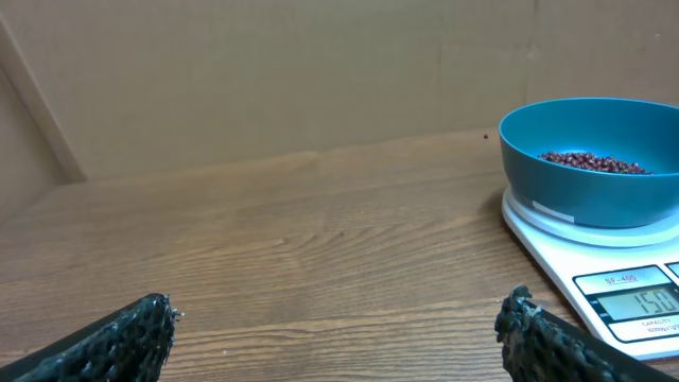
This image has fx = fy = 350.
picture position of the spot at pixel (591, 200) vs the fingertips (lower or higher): higher
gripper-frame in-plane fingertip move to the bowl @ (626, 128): right 29.0 centimetres and down 2.4 centimetres
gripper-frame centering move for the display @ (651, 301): right 22.2 centimetres and down 10.7 centimetres
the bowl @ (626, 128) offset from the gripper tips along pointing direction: 27.3 centimetres
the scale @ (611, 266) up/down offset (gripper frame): down 10.1 centimetres
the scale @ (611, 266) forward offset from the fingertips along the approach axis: 14.8 centimetres
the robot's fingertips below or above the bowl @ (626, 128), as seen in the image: below
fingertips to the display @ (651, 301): 27.2 centimetres
